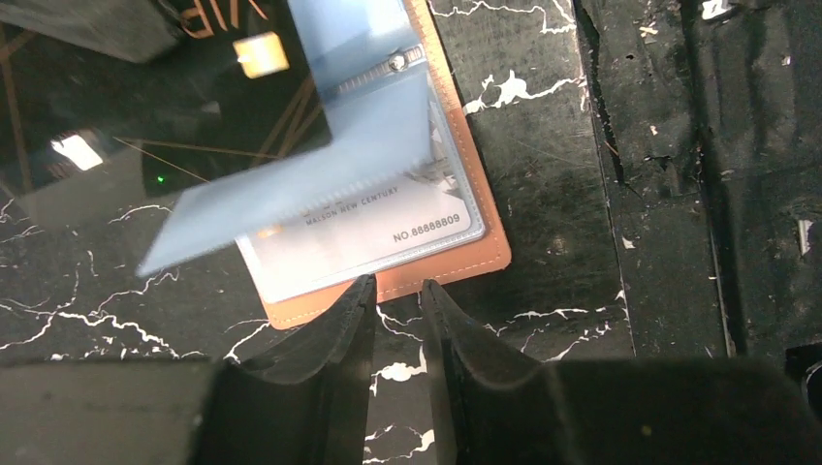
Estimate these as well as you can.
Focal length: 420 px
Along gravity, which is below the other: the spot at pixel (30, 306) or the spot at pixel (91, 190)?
the spot at pixel (30, 306)
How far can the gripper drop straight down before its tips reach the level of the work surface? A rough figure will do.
approximately 16 millimetres
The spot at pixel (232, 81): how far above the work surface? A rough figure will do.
approximately 55 millimetres
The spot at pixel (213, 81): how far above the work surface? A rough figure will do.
approximately 57 millimetres
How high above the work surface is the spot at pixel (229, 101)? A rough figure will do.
approximately 55 millimetres
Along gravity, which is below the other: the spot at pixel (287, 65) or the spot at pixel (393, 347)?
the spot at pixel (393, 347)
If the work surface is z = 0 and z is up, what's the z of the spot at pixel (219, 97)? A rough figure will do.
approximately 56 millimetres
